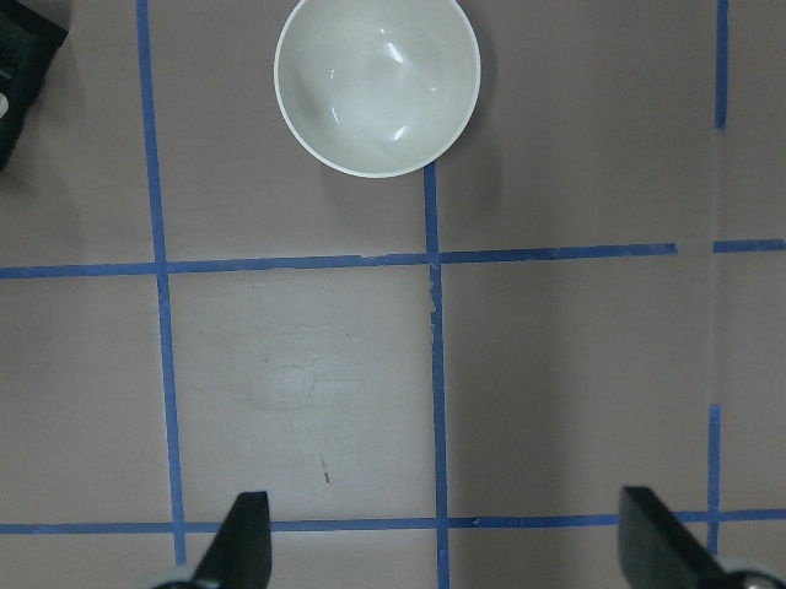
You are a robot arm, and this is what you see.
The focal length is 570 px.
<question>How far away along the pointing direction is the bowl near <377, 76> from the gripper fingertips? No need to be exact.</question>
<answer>The bowl near <377, 76> is 13 in ahead.</answer>
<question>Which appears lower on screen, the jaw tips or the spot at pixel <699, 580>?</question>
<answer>In the image, the spot at pixel <699, 580> appears lower than the jaw tips.</answer>
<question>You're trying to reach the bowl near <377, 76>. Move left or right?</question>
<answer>Left, as far as I can tell.</answer>
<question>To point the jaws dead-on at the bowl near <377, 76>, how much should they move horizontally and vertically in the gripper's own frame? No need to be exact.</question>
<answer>You'd move 1 in left and 8 in up.</answer>
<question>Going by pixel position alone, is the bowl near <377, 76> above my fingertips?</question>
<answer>Yes.</answer>
